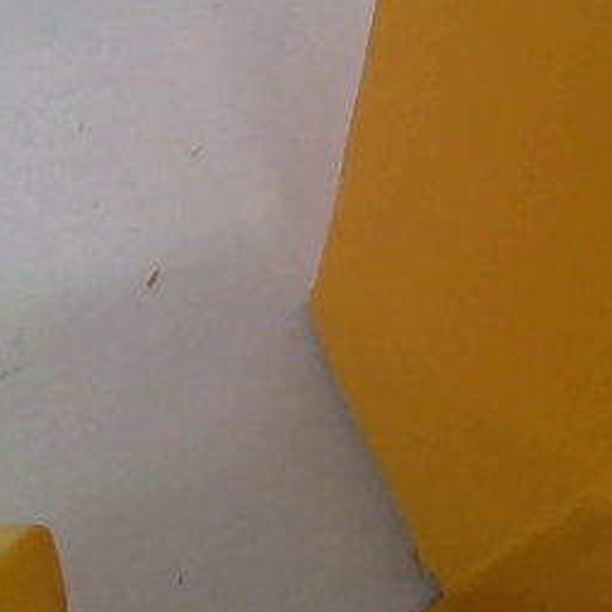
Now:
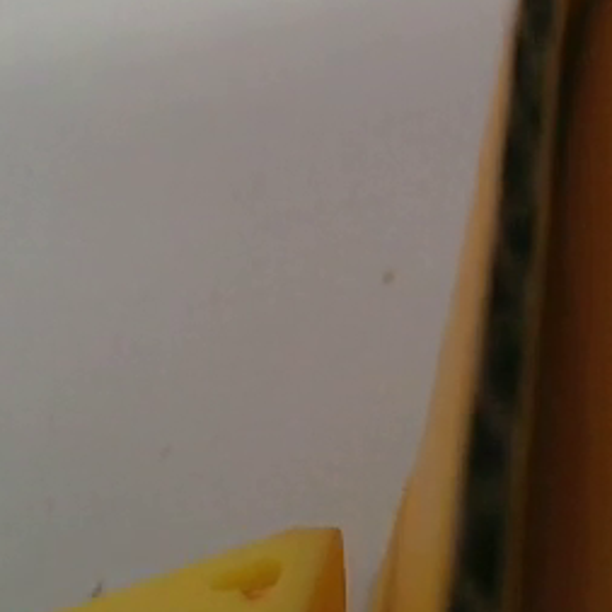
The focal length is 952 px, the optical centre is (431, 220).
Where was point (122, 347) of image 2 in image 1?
[128, 47]
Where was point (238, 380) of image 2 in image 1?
[247, 81]
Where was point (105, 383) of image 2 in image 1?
[117, 83]
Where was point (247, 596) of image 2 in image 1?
on the gripper
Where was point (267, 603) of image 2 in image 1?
on the gripper
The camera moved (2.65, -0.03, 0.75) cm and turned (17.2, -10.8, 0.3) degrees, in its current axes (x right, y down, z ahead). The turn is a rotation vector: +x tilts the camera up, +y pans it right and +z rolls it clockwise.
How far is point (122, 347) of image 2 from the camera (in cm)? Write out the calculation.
In image 1: (128, 47)
Lens distortion: small
Corrected for the turn = (128, 47) rotated by (-17.2, 10.8, -0.3) degrees = (319, 338)
Disparity in x = 319 - 122 = 197 px
Pixels from centre = 319 - 431 = -112 px
Depth = (focal length · move right - pixels from centre · move ahead) / disparity = (952 · 2.65 - (-112) · 0.75) / 197 = (2522.8 - (-84)) / 197 = 2606.8 / 197 = 13.2 cm
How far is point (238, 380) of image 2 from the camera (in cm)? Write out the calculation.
In image 1: (247, 81)
Lens distortion: small
Corrected for the turn = (247, 81) rotated by (-17.2, 10.8, -0.3) degrees = (430, 370)
Disparity in x = 430 - 238 = 192 px
Pixels from centre = 430 - 431 = -1 px
Depth = (focal length · move right - pixels from centre · move ahead) / disparity = (952 · 2.65 - (-1) · 0.75) / 192 = (2522.8 - (-0.75)) / 192 = 2523.55 / 192 = 13.1 cm
